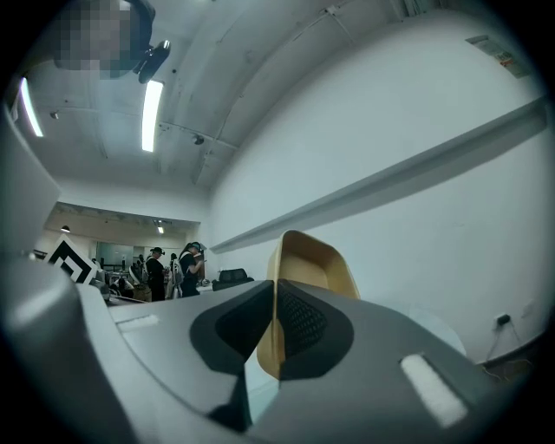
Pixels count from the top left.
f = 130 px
Prompt: Which is further off, the surface at (239, 115) or the surface at (274, 211)?
Response: surface at (239, 115)

Prompt: Find the depth of the surface at (186, 160). [m]
Response: 2.26

Prompt: What is the depth value of the surface at (278, 189) in m?
Response: 1.21

Prompt: How much distance separates the camera from the surface at (299, 166) in m?
Response: 1.06

Prompt: What distance separates the surface at (255, 111) from the camera in m?
Response: 1.52

Prompt: What is the Euclidean distance between the surface at (186, 160) and the surface at (255, 111) in m?
Response: 1.77

Prompt: distance from camera to the surface at (220, 281) in m?
Response: 1.44

Prompt: The surface at (278, 189) from the surface at (239, 115), distance in m?
Response: 1.35

